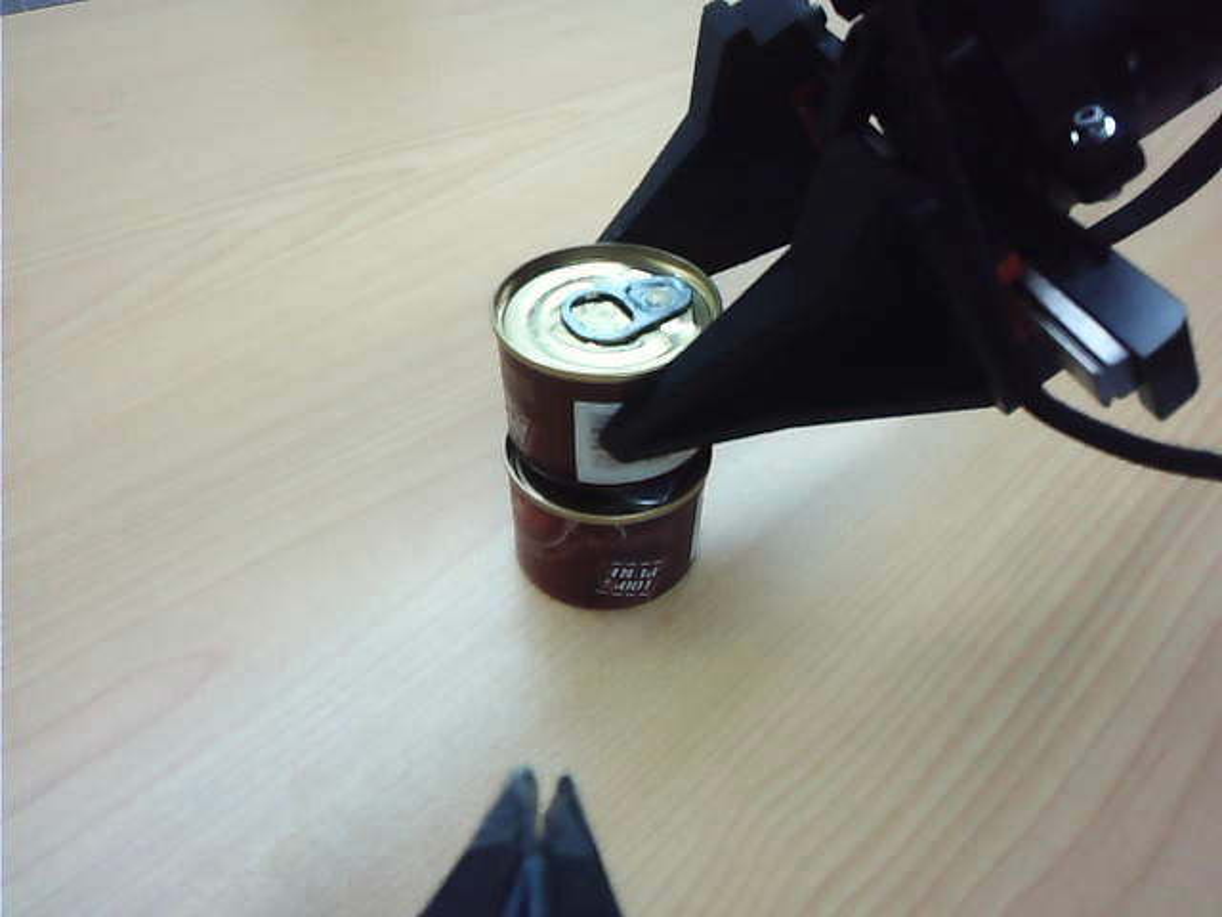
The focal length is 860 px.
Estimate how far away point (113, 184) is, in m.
0.417
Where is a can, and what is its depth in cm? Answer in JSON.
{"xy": [592, 316], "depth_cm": 20.5}
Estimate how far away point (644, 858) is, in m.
0.191
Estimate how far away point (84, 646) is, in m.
0.228
